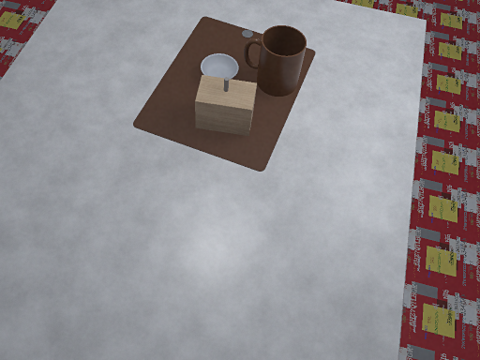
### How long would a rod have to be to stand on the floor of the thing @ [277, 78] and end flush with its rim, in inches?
4.3

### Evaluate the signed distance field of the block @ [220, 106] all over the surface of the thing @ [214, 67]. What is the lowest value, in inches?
1.7

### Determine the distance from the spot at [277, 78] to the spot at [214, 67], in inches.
6.0

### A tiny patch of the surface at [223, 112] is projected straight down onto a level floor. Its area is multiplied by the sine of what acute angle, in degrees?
0

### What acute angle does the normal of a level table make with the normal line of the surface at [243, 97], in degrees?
0

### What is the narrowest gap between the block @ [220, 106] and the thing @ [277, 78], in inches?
2.0

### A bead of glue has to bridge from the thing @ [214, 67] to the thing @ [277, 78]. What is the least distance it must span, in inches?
0.7

